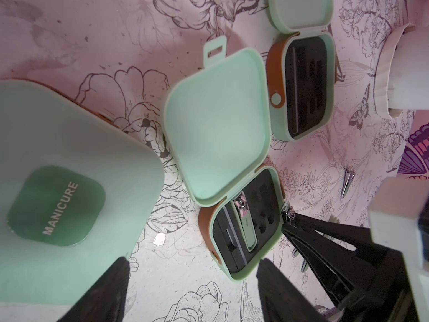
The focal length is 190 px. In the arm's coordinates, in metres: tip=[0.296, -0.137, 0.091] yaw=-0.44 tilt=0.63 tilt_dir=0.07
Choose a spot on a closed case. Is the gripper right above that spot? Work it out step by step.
Closed case: pixel (24, 129)
Going straight down, the gripper lands at: (146, 212)
Offset right in the image ≈ -0.067 m
Offset up in the image ≈ 0.067 m
Image right, in the arm's axes = (cos(yaw), sin(yaw)) = (cos(-0.44), sin(-0.44)) = (0.905, -0.426)
Image up, in the arm's axes = (-sin(yaw), cos(yaw)) = (0.426, 0.905)
Move = offset right · image right + offset up · image up = -0.067 · (0.905, -0.426) + 0.067 · (0.426, 0.905) = (-0.032, 0.089) m
Goal = tip + move = (0.296, -0.137) + (-0.032, 0.089) = (0.264, -0.048) m
Length of the move = √((-0.032)² + 0.089²) = 0.095 m
Lined up (within 0.02 m)? 0.095 ≥ 0.02, so no
